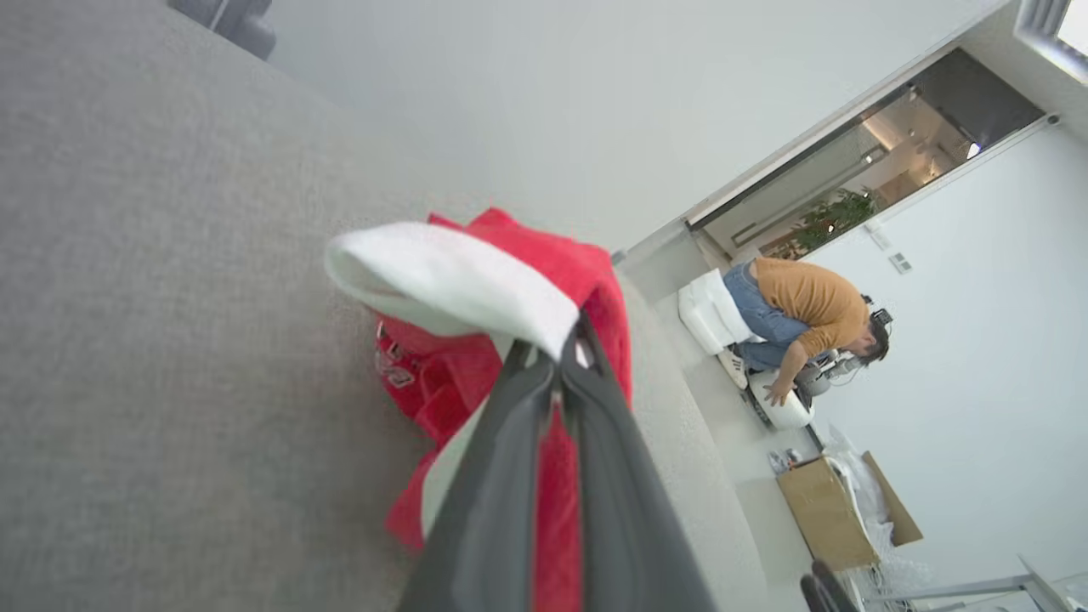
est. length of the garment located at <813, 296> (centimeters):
54.4
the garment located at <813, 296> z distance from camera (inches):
79.6
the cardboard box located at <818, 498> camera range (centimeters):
184.4
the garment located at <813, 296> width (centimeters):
31.8
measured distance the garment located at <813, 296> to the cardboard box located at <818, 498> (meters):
0.943
